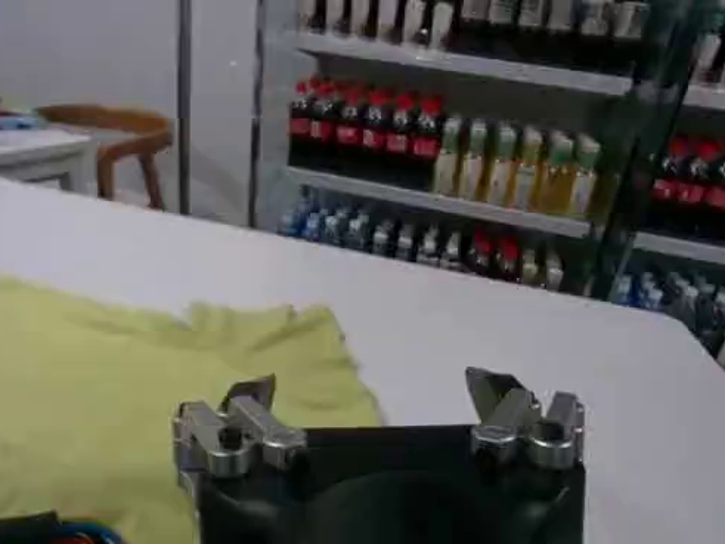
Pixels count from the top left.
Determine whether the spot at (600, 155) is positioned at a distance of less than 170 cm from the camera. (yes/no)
Yes
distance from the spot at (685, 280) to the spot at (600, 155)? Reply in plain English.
Estimated: 45 cm.
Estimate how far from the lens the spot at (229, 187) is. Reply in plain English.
215 cm from the camera.
